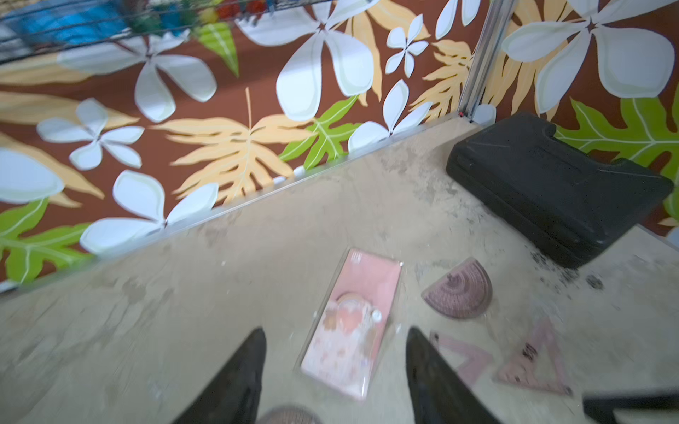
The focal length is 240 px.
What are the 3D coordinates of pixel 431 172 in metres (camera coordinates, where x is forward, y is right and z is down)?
(0.460, 0.182, -0.065)

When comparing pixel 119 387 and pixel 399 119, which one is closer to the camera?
pixel 119 387

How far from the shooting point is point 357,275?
341 millimetres

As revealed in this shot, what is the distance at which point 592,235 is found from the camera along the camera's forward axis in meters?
0.285

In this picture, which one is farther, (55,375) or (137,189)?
(137,189)

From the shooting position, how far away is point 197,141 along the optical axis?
377mm

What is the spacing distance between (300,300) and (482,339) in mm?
228

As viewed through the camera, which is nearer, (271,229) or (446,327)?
(446,327)

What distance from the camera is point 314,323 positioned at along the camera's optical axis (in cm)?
30.4

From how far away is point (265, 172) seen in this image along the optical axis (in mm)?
474

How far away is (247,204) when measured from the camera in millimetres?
442

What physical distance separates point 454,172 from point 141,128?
49.7 centimetres

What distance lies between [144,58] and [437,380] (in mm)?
405

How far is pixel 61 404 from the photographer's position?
0.268 meters

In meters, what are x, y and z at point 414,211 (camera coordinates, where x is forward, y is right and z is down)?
(0.405, 0.131, 0.005)

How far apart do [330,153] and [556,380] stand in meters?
0.463

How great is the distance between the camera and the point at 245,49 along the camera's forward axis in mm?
330
